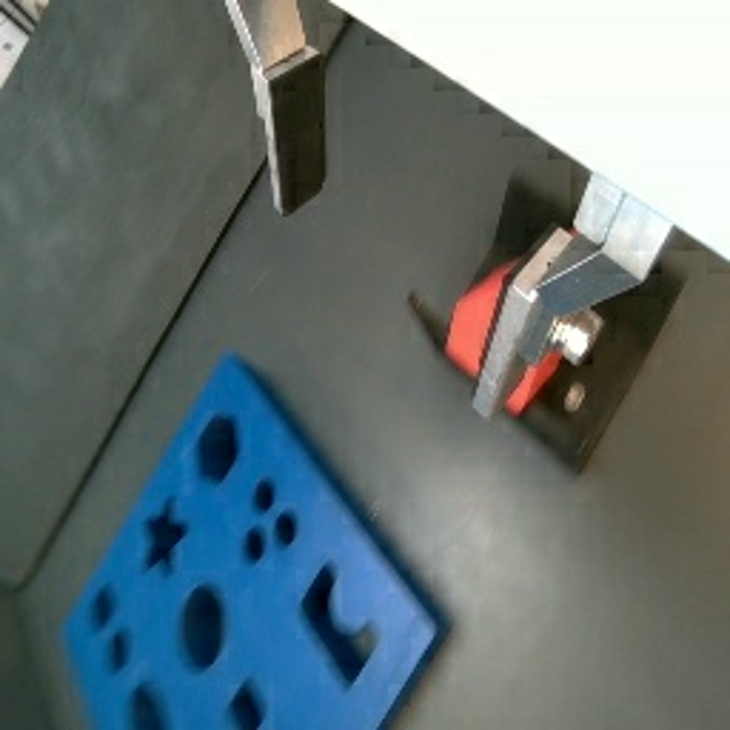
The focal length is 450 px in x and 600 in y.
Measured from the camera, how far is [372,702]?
26.1 cm

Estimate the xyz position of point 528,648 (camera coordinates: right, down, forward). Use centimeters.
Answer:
(10.8, 13.2, 27.8)

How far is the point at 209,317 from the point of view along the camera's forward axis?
1.495ft

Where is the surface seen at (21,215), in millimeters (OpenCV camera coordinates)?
(-315, -108, 416)

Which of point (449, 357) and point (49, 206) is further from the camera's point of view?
point (49, 206)

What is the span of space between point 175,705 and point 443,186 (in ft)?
1.20

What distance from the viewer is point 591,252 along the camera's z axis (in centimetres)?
9.2

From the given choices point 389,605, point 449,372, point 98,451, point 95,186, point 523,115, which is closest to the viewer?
point 523,115

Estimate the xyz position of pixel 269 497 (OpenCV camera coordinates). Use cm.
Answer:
(-6.6, 7.4, 33.9)

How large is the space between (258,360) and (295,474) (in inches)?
5.04

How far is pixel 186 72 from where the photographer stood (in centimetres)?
43.3

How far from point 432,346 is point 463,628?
6.05 inches

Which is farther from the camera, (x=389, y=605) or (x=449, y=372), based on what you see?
(x=449, y=372)

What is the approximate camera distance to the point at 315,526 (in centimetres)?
30.1

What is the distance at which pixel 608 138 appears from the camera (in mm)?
67

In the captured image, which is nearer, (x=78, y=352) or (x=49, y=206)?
(x=49, y=206)

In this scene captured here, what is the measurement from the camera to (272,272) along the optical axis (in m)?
0.44

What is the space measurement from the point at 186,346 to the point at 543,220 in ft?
1.13

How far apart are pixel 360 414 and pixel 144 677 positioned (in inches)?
8.62

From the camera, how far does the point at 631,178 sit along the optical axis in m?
0.07

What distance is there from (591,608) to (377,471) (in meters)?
0.16

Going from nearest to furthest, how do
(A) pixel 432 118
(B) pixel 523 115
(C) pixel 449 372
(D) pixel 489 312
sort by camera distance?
(B) pixel 523 115 → (D) pixel 489 312 → (C) pixel 449 372 → (A) pixel 432 118

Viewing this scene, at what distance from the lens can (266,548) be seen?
1.025ft
